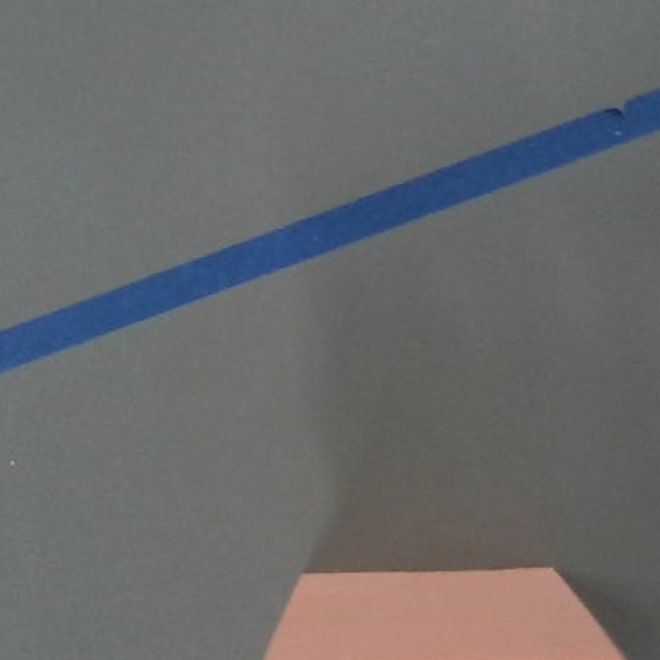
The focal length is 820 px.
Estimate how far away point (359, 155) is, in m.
0.210
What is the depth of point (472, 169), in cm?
20.9
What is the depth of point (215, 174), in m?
0.211
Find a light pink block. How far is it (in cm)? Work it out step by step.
Position in the image: (391, 637)
Endpoints: (274, 636), (605, 636)
Apparent size = 605 - 274 = 331 px
True size: about 5.9 cm
Depth = focal length * true size / apparent size = 820 * 5.9 / 331 = 14.6 cm
